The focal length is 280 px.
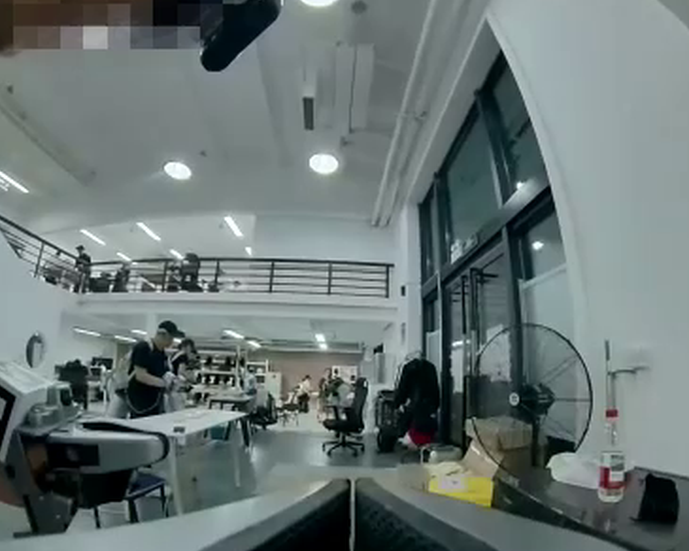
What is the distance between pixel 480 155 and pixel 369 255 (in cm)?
323.0

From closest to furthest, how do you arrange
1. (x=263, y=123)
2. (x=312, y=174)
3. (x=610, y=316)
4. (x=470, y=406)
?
(x=610, y=316) < (x=470, y=406) < (x=263, y=123) < (x=312, y=174)

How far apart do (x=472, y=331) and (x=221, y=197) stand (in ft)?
18.151

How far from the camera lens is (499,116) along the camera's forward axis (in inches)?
114.69

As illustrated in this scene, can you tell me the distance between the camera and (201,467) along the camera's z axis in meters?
2.710

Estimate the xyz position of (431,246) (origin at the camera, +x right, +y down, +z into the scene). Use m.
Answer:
(1.493, -0.537, 4.947)

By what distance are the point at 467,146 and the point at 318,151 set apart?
8.706 ft

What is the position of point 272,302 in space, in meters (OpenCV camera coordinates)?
(-1.456, 0.525, 5.767)

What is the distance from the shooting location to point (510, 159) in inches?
105.98

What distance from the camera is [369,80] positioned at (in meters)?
3.818

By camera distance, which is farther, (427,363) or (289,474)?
(427,363)

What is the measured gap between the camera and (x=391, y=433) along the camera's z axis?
401.4 centimetres

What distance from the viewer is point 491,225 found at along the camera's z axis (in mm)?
2686

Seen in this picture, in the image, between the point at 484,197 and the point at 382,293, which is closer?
the point at 484,197

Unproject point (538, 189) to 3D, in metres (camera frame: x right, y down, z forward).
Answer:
(1.444, -0.714, 1.955)

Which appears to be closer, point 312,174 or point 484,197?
point 484,197

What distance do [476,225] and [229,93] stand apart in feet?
13.381

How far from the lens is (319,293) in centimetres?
586.5

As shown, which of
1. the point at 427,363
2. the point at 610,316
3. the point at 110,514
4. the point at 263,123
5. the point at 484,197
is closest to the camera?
the point at 610,316

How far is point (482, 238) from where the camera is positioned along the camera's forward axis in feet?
9.382

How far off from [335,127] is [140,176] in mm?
4103

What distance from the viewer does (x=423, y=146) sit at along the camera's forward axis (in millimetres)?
4290

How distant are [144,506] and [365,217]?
619.5 cm
